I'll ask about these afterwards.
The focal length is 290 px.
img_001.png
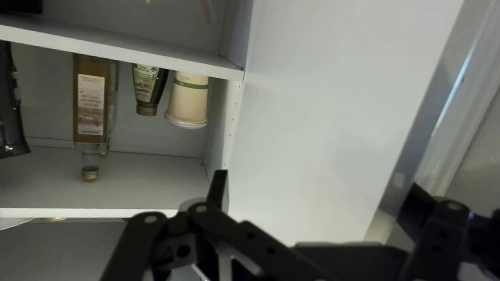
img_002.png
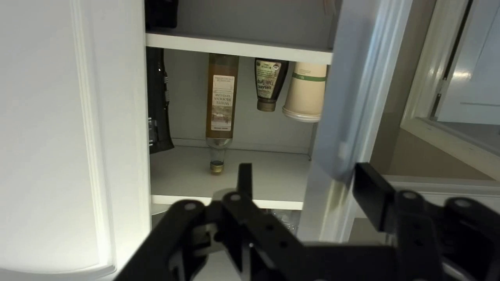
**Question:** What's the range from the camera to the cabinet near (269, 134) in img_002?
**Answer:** 77 centimeters

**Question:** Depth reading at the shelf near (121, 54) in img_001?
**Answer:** 43 centimeters

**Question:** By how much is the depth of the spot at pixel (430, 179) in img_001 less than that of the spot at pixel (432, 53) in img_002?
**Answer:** 42 centimeters

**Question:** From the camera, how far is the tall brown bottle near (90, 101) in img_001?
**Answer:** 51 centimeters

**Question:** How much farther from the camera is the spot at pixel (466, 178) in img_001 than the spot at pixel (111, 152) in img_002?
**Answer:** 63 centimeters

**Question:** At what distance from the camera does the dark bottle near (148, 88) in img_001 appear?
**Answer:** 55 centimeters

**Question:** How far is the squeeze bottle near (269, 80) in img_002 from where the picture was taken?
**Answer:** 57 centimeters

